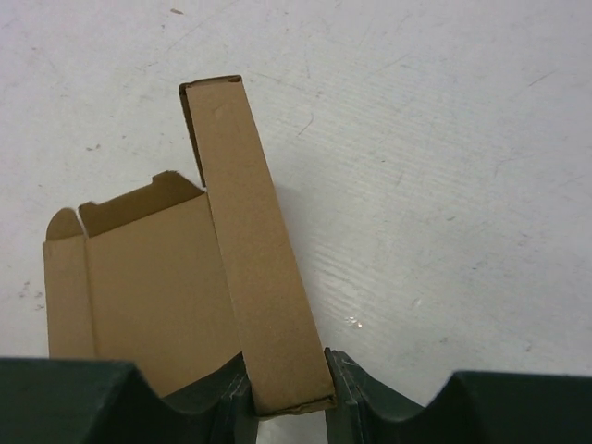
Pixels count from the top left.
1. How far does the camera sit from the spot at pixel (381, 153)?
approx. 21.4 cm
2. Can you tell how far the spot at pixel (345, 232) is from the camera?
approx. 20.0 cm
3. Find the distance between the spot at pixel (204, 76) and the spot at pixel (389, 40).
approx. 13.0 cm
